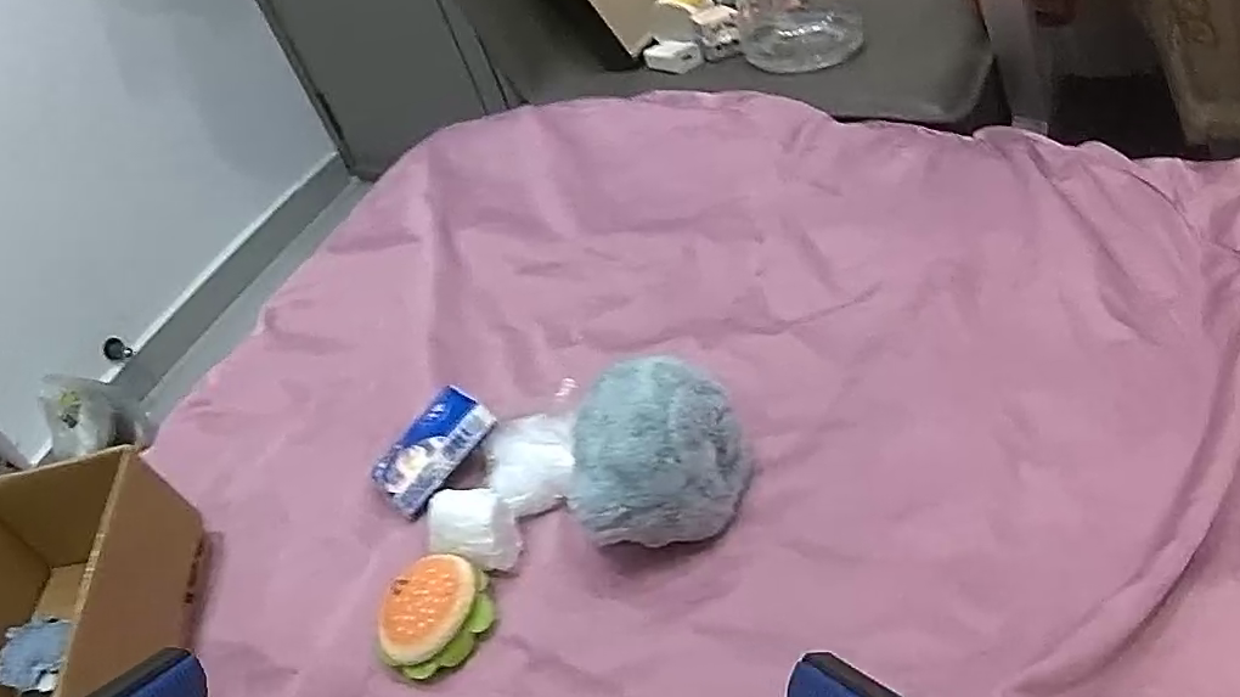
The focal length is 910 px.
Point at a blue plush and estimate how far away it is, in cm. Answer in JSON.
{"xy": [659, 440], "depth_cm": 37.6}
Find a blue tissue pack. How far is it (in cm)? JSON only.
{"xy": [429, 451], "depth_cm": 48.5}
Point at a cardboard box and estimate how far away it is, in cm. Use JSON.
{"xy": [57, 522], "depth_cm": 54.5}
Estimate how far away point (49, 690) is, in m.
0.481
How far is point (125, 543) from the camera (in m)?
0.465
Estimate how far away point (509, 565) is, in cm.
44.1
